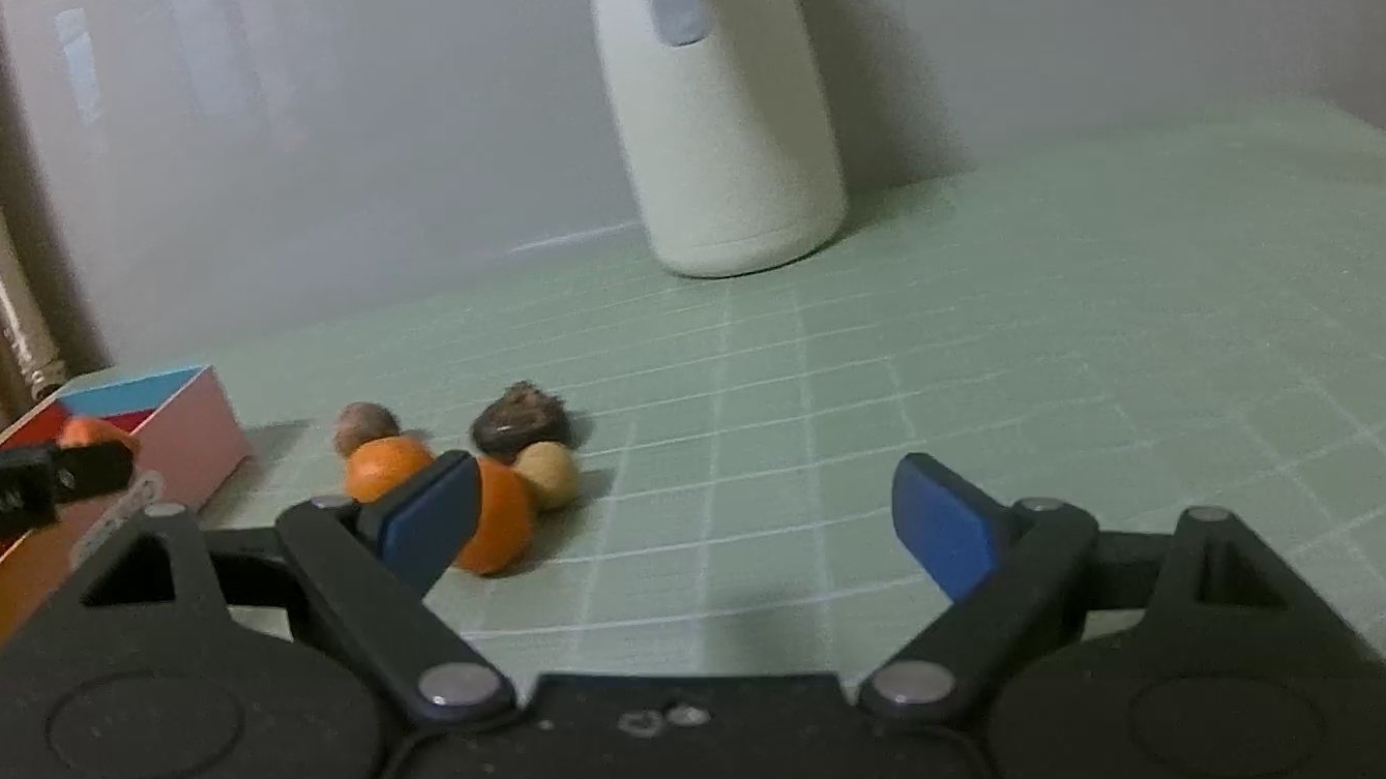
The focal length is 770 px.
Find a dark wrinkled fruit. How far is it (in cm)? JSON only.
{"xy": [527, 416], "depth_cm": 30.6}
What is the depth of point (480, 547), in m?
0.23
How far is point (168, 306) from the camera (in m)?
0.68
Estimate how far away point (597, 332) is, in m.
0.43
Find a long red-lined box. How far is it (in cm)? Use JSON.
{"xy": [181, 420], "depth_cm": 33.3}
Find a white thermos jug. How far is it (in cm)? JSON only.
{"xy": [710, 75], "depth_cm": 40.5}
